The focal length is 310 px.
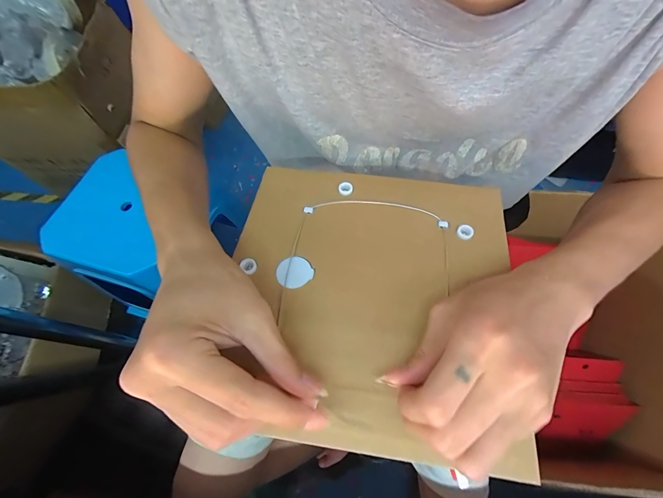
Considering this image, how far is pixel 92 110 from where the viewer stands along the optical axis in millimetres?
879

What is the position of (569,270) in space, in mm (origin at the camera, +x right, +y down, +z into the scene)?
(157, 15, 194)

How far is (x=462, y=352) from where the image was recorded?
0.475ft

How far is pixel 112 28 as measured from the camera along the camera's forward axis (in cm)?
91.8

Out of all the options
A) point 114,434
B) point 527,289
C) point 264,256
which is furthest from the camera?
point 114,434

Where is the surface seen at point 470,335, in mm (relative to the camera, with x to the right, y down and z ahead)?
(69, 43, 149)

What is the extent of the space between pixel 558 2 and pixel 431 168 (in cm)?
16.2

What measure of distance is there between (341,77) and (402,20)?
5.5 cm

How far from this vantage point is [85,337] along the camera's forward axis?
2.384 feet

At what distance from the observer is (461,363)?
5.57 inches

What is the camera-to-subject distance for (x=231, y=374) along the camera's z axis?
149 mm

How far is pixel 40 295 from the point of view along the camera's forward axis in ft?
2.790

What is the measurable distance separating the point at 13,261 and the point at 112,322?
0.262 meters

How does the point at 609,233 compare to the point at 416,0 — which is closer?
the point at 416,0

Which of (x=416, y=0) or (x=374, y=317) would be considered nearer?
(x=416, y=0)

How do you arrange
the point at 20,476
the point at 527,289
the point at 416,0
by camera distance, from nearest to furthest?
the point at 416,0
the point at 527,289
the point at 20,476

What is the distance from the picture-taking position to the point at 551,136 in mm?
236

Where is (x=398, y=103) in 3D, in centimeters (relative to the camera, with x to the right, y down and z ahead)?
(4.8, -10.1, 21.4)

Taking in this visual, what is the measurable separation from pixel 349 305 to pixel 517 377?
11.6cm

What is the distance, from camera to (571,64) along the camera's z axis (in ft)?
0.584

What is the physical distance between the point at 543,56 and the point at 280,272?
0.214 meters

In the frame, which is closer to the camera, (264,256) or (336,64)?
(336,64)

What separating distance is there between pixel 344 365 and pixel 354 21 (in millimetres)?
203
